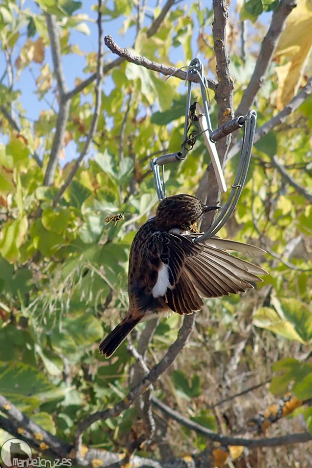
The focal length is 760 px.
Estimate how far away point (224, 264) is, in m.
0.46
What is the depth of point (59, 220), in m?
0.69
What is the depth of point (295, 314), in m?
0.69
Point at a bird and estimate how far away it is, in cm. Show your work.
Pixel: (179, 267)
Edges: (99, 347), (219, 207)
Span in the image = √((219 − 99)² + (347 − 207)²) = 184 px
Physical span ≈ 11.5 cm
Distance = focal length × physical span ÷ span in the image = 760 × 11.5 ÷ 184 = 47.5 cm
